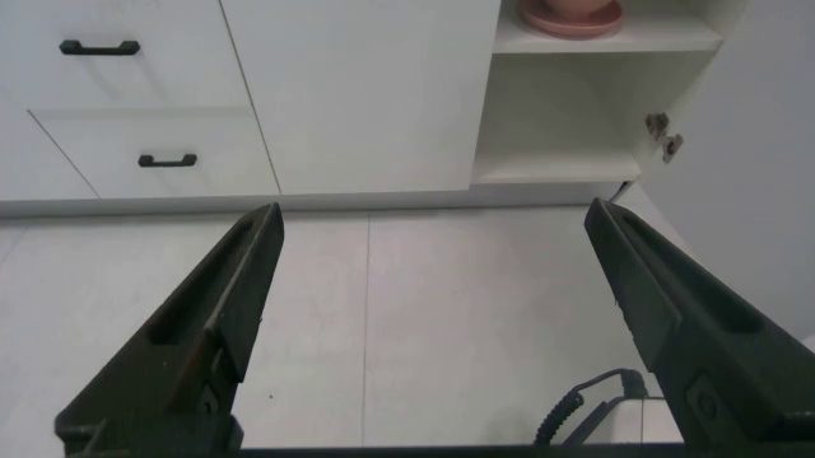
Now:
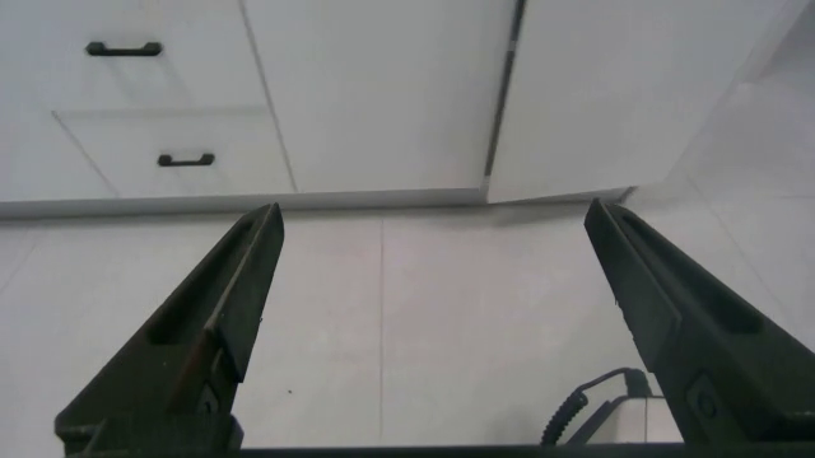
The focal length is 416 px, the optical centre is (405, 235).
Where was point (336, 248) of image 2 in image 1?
[323, 250]
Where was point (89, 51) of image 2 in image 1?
[63, 49]
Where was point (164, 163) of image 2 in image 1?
[145, 164]
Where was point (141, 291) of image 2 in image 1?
[124, 294]
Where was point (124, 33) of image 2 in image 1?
[98, 32]
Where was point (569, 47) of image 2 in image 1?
[557, 48]
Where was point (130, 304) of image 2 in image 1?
[112, 307]
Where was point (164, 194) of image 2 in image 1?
[147, 194]
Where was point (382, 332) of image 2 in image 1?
[367, 336]
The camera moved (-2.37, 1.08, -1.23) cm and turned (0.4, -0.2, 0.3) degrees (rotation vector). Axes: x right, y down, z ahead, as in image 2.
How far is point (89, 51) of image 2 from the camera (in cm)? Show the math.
In image 1: (63, 49)
Lens distortion: small
Without the rotation = (63, 49) rotated by (-0.4, 0.2, -0.3) degrees = (66, 55)
Disparity in x = 66 − 89 = -23 px
Pixels from centre = 66 − 405 = -339 px
Depth = (focal length × move right − pixels from centre × move ahead) / disparity = (416 × (-2.37) − (-339) × (-1.23)) / (-23) = (-985.92 − 416.97) / (-23) = -1402.89 / (-23) = 61.0 cm
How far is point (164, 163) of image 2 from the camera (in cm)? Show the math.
In image 1: (145, 164)
Lens distortion: small
Without the rotation = (145, 164) rotated by (-0.4, 0.2, -0.3) degrees = (147, 168)
Disparity in x = 147 − 164 = -17 px
Pixels from centre = 147 − 405 = -258 px
Depth = (focal length × move right − pixels from centre × move ahead) / disparity = (416 × (-2.37) − (-258) × (-1.23)) / (-17) = (-985.92 − 317.34) / (-17) = -1303.26 / (-17) = 76.7 cm
